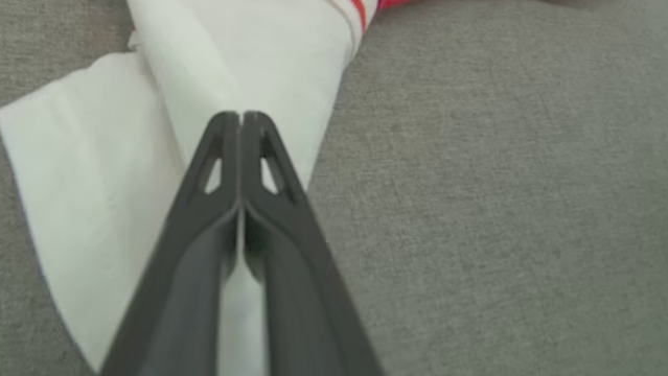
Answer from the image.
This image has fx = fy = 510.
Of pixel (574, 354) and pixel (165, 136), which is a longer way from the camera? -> pixel (574, 354)
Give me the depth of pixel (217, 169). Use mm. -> 89
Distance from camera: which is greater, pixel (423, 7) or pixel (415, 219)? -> pixel (423, 7)
